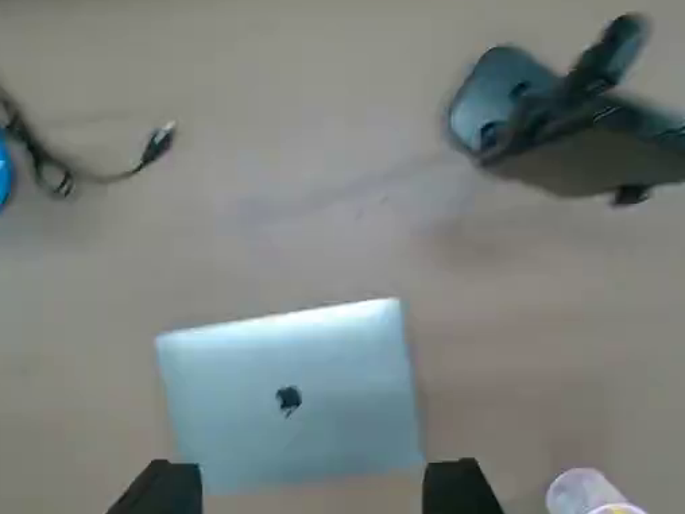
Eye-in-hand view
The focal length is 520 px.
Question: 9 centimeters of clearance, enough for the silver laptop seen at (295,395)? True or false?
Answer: False.

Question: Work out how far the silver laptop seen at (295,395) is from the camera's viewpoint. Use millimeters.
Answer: 638 millimeters.

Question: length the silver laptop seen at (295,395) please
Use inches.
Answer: 11.9 inches.

